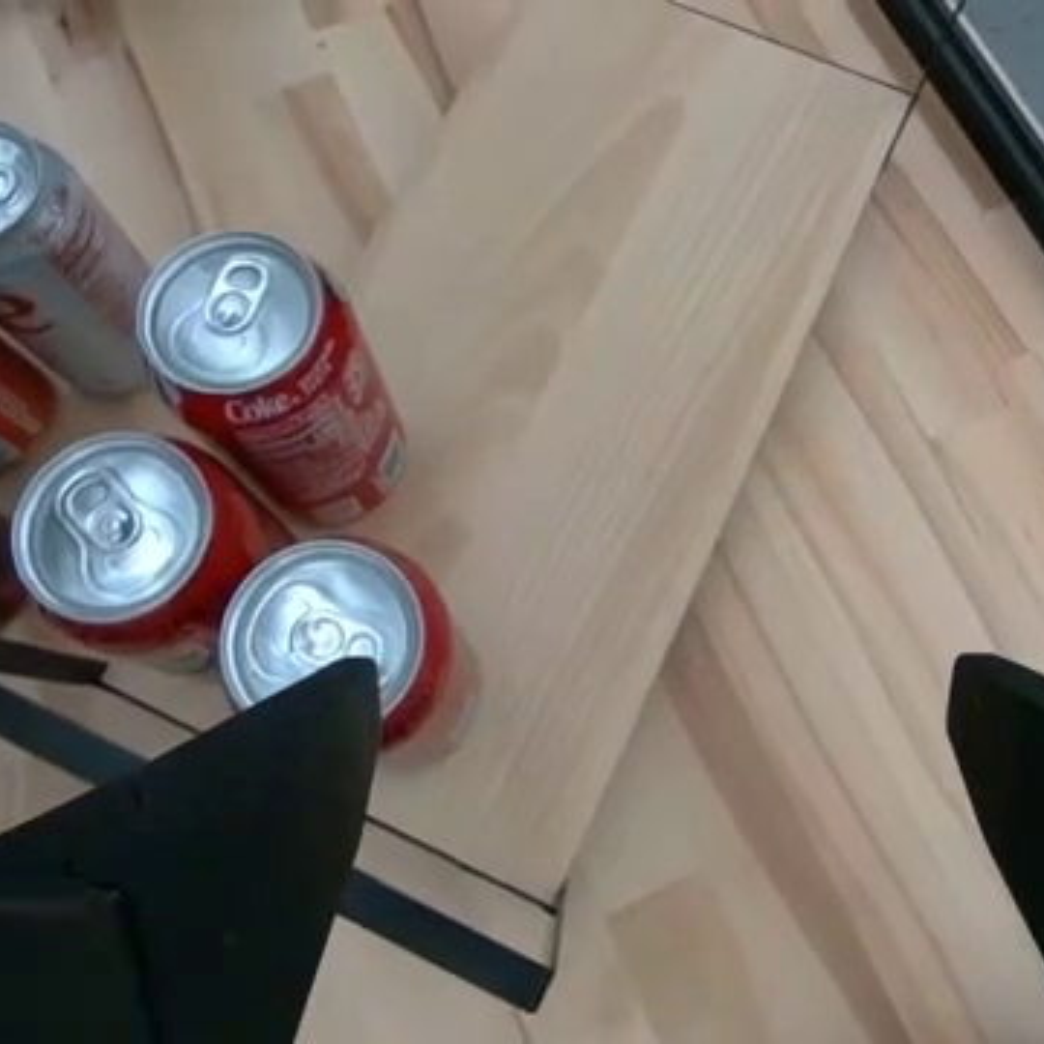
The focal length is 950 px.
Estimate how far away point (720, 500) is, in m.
0.396
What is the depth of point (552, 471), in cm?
39.8
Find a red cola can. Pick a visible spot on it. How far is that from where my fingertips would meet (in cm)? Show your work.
Where the fingertips would meet: pixel (681, 689), depth ≈ 10.9 cm
Red cola can: pixel (140, 535), depth ≈ 26.0 cm
Forward = object depth − fingertip depth = 26.0 − 10.9 = 15.1 cm
Right of the fingertips ≈ -13.4 cm
Down from the fingertips ≈ -1.7 cm
Straight-line distance = √(forward² + right² + down²) = √(15.1² + (-13.4)² + (-1.7)²) = 20.3 cm
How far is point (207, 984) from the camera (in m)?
0.069
